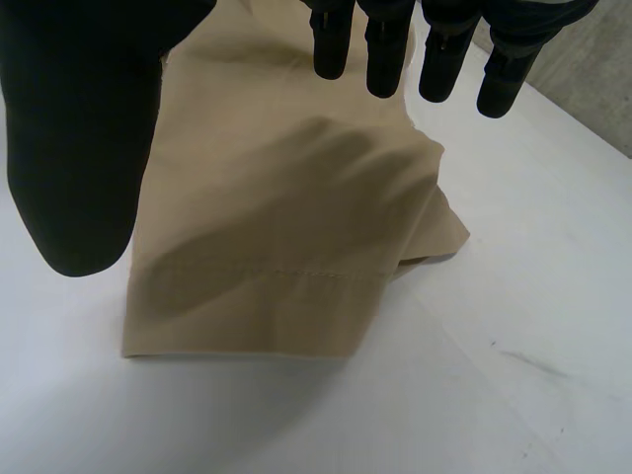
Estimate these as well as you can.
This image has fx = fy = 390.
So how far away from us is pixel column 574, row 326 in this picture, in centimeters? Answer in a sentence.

The estimated depth of pixel column 574, row 326 from the camera is 24.6 cm.

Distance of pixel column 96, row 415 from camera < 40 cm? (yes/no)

Yes.

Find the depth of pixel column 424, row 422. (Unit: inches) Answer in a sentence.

Pixel column 424, row 422 sits 7.0 in from the camera.

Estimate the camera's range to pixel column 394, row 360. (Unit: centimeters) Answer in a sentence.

From where the picture was taken, pixel column 394, row 360 is about 19.3 cm away.

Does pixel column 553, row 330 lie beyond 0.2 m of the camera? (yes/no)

Yes.

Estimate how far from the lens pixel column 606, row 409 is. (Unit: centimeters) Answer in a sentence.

The distance from the camera to pixel column 606, row 409 is 21.3 cm.

